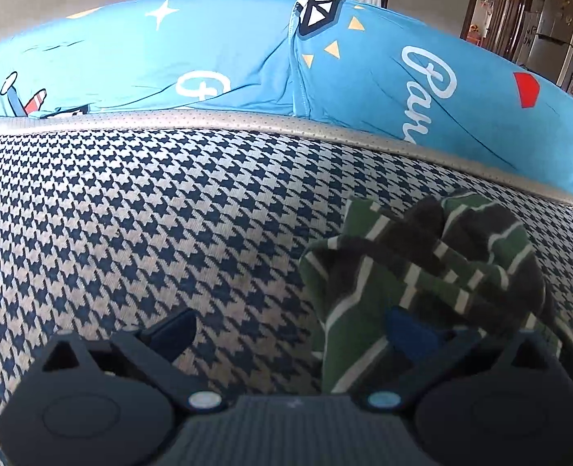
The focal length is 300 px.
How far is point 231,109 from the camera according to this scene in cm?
35.6

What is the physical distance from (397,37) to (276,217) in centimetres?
27.7

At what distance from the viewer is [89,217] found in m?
0.23

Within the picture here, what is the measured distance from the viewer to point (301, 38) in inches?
12.22

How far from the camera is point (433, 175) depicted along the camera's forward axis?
0.32 meters

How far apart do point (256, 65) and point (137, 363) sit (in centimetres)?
35.4

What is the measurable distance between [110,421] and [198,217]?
8.16 inches

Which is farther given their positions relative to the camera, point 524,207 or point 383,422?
point 524,207

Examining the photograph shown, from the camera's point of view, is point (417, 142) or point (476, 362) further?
point (417, 142)

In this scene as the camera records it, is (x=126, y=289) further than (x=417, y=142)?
No

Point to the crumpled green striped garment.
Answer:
[430,260]

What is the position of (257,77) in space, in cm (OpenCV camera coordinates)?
(-3.6, -19.1, 33.8)

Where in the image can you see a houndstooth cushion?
[125,223]

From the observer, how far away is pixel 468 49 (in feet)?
0.98

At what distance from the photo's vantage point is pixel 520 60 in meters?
1.78

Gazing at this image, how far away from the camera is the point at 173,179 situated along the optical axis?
274 mm

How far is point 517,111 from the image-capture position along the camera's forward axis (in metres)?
0.32

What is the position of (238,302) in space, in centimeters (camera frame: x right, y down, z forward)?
(-3.2, 4.6, 19.9)

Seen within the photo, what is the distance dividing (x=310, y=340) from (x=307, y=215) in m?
0.11
